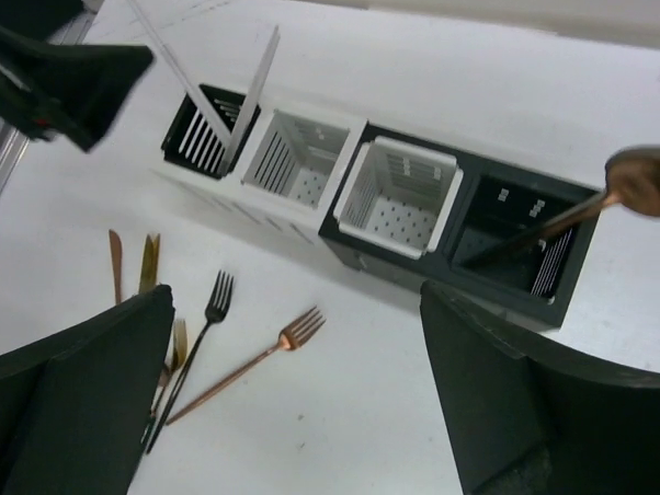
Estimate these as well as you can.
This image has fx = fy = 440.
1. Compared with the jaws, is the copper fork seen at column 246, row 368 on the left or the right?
Left, judging by the image.
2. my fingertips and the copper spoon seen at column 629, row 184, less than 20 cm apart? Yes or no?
No
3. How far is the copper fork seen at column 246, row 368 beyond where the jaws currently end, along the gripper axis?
4 in in the pointing direction.
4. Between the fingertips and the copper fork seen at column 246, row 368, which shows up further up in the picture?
The fingertips are further up in the picture.
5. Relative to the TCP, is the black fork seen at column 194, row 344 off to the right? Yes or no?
No
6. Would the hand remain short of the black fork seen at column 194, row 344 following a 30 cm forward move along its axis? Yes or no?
No
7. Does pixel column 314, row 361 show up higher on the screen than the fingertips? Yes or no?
No.
